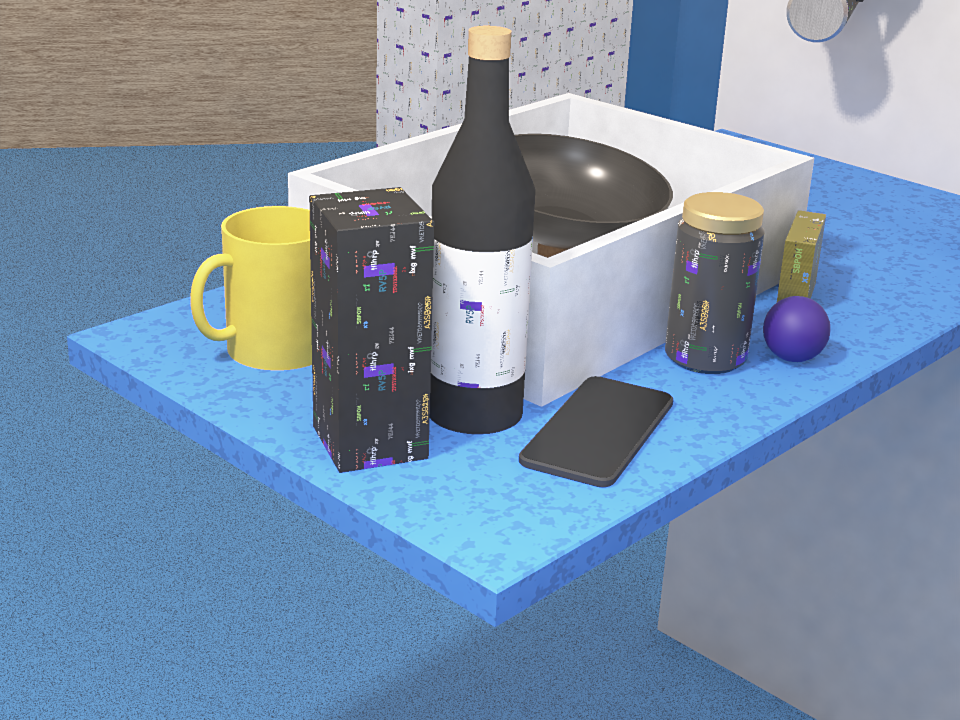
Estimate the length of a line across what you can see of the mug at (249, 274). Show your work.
Physical size ≈ 13.4 cm
Edges: (249, 209), (251, 366)
Size in pixels = √((251 − 249)² + (366 − 209)²) = 157 px
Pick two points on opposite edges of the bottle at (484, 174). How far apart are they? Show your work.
Physical size ≈ 30.5 cm
Edges: (474, 433), (490, 26)
Size in pixels = √((490 − 474)² + (433 − 26)²) = 407 px
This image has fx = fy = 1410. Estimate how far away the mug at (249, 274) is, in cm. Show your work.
Depth = focal length × physical size / size in pixels = 1410 × 13.4 / 157 = 120.3 cm
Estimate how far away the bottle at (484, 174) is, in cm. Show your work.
Depth = focal length × physical size / size in pixels = 1410 × 30.5 / 407 = 105.7 cm
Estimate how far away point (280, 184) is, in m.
4.016
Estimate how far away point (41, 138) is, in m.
4.219
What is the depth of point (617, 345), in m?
1.182
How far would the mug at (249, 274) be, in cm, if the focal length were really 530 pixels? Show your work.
Depth = focal length × physical size / size in pixels = 530 × 13.4 / 157 = 45.2 cm
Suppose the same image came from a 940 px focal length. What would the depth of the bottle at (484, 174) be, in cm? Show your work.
Depth = focal length × physical size / size in pixels = 940 × 30.5 / 407 = 70.4 cm
